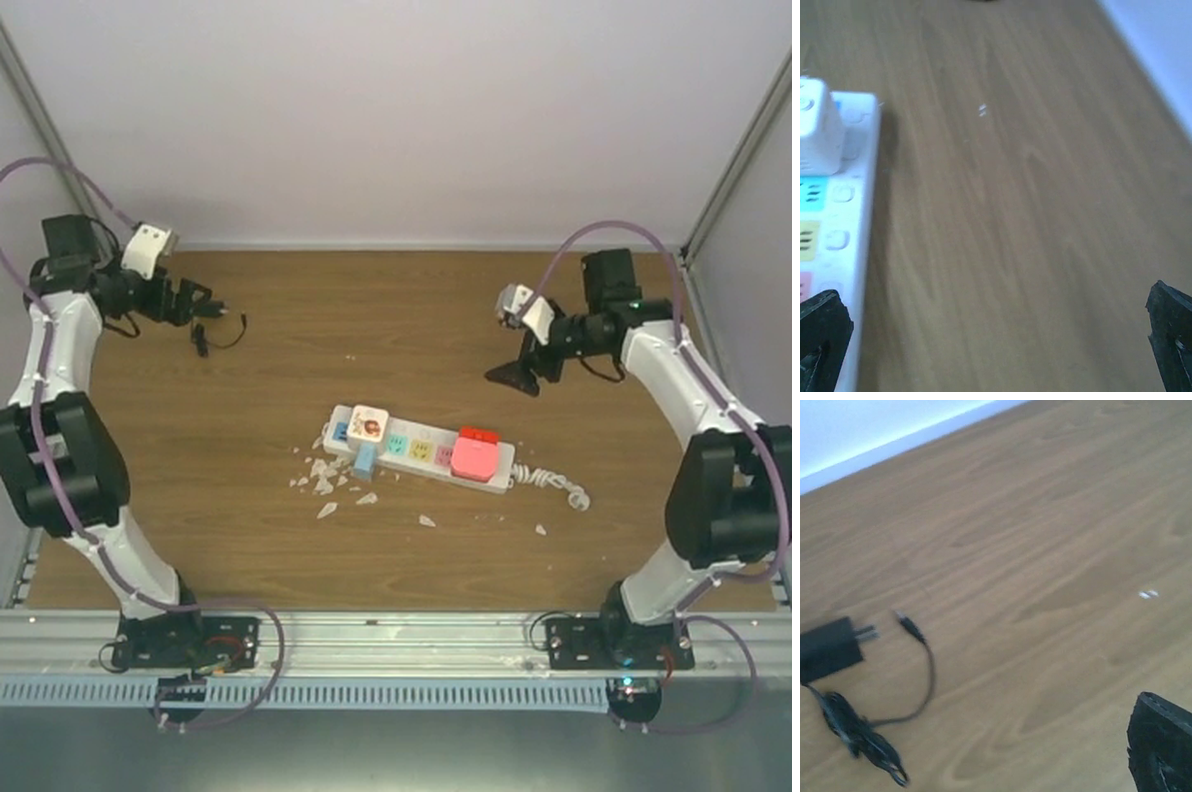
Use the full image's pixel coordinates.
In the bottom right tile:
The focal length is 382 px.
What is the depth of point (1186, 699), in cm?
30.5
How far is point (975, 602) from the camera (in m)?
0.333
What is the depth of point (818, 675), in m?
0.274
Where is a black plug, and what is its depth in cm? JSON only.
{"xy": [825, 651], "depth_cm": 26.9}
